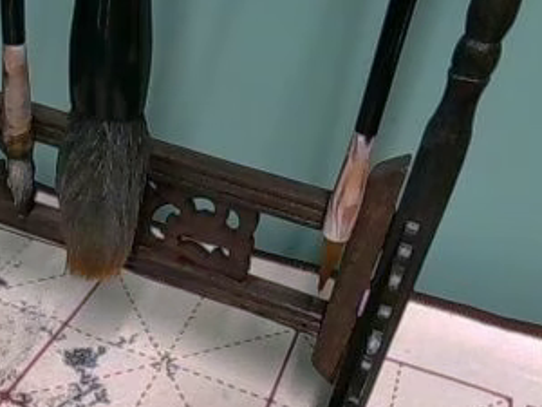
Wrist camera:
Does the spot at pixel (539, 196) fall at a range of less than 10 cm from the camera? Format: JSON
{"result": false}
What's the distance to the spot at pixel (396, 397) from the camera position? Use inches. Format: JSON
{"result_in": 12.3}
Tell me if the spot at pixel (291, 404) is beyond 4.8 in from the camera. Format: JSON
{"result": true}
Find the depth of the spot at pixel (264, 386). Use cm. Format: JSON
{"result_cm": 30.5}
